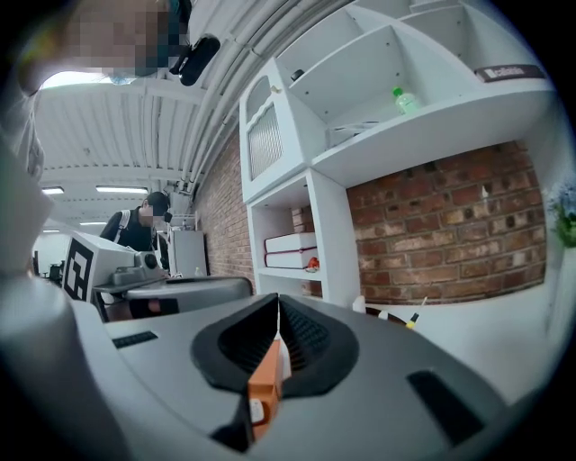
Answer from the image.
<question>Is distance camera to the point at (225,189) smaller than 0.84 m?</question>
<answer>No</answer>
<question>What's the distance to the point at (232,274) from the camera position? In meters, please. Number only.</question>
<answer>1.41</answer>
<question>Let me know the depth of the point at (391,180). In meters, please. Number only.</question>
<answer>0.39</answer>
<question>camera to the point at (204,179) distance pls
In meters, please. Number only.</question>
<answer>2.41</answer>
